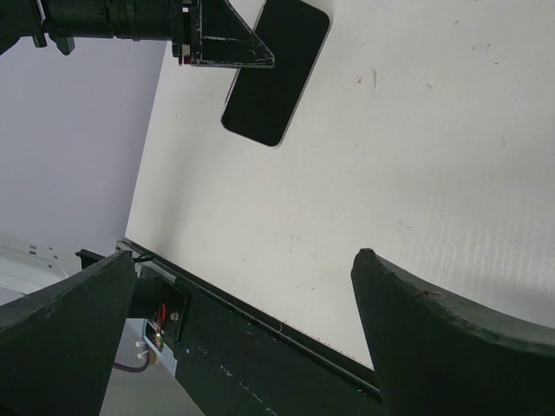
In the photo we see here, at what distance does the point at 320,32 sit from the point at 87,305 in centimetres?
37.5

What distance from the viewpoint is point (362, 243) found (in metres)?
0.305

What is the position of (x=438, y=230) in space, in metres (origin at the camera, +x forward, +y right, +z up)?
(0.259, 0.107, -0.015)

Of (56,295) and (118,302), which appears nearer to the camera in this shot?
(56,295)

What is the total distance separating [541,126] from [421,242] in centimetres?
9.6

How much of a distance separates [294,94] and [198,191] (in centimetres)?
22.5

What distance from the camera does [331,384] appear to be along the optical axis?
30.2 cm

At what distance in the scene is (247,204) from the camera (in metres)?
0.447

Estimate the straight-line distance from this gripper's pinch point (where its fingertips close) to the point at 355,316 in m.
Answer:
0.178

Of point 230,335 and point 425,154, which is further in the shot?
point 230,335

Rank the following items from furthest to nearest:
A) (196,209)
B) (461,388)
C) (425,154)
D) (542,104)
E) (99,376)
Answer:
1. (196,209)
2. (425,154)
3. (542,104)
4. (99,376)
5. (461,388)

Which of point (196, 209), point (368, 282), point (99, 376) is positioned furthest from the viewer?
point (196, 209)

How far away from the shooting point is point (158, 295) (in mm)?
581

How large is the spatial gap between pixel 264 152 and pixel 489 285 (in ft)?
0.904

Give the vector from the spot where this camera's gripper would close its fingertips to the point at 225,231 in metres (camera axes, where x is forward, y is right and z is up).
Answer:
(0.327, -0.055, -0.011)

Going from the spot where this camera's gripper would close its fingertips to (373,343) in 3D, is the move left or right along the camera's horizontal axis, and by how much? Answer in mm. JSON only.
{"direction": "right", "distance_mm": 45}

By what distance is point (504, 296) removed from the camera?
22.1 centimetres

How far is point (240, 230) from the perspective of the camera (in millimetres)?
448

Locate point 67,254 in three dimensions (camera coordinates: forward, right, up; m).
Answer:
(0.507, -0.299, -0.066)

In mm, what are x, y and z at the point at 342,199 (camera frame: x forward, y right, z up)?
(330, 55, 7)

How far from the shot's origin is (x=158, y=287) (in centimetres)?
58.6

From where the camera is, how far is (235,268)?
0.442m

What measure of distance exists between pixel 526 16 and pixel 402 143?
0.338 feet

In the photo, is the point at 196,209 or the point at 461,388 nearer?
the point at 461,388

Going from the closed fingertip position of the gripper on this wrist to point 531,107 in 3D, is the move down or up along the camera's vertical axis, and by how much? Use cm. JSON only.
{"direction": "up", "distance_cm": 7.8}

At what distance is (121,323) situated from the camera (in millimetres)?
128

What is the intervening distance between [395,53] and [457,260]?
0.175m
